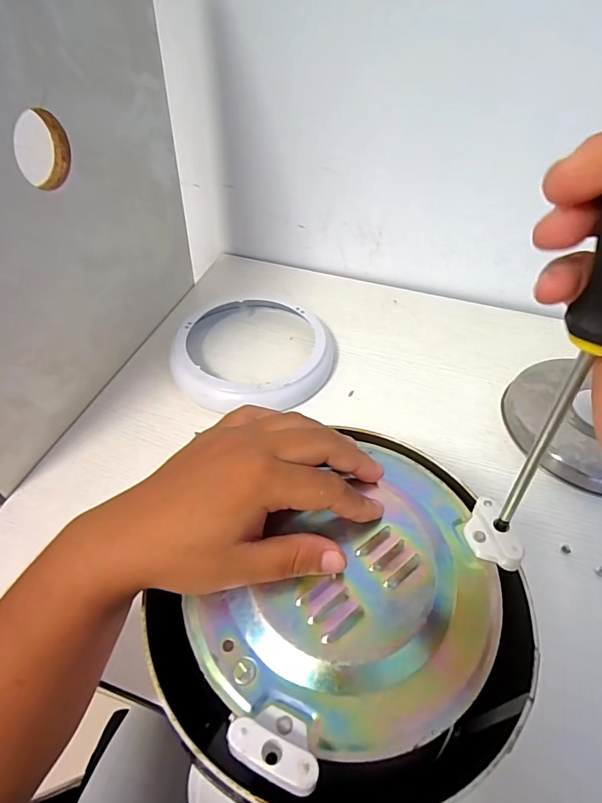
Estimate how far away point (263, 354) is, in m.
0.531
